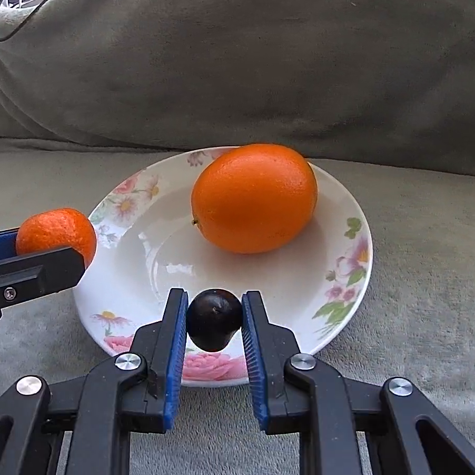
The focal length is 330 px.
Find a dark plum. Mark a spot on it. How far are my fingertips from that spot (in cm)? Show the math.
Where the fingertips would meet: pixel (213, 307), depth: about 12.9 cm
Dark plum: pixel (214, 318), depth: about 10.9 cm
Forward = object depth - fingertip depth = 10.9 - 12.9 = -2.0 cm
Right of the fingertips: about 0.0 cm
Down from the fingertips: about -0.1 cm
Straight-line distance = sqrt(forward^2 + right^2 + down^2) = sqrt((-2.0)^2 + 0.0^2 + (-0.1)^2) = 2.0 cm
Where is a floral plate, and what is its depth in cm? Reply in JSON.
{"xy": [359, 249], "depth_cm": 16.6}
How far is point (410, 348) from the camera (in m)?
0.14
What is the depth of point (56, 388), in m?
0.07
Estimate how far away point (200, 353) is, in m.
0.15
